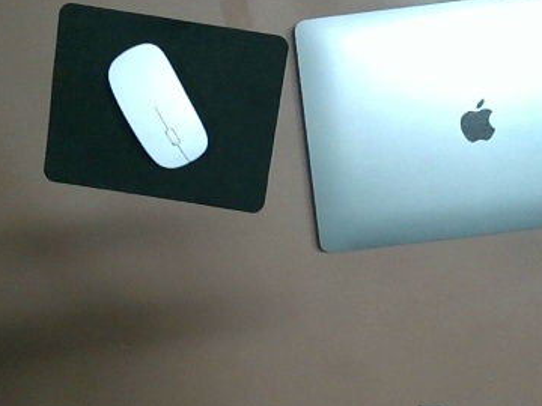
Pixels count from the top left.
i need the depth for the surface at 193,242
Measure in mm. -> Around 552 mm
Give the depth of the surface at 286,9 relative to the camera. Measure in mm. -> Around 513 mm
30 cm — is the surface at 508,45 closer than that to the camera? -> No
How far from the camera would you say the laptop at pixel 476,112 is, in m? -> Around 0.517 m
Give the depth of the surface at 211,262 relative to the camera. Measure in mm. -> Around 555 mm
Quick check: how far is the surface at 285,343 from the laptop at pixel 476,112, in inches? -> Around 11.1 in
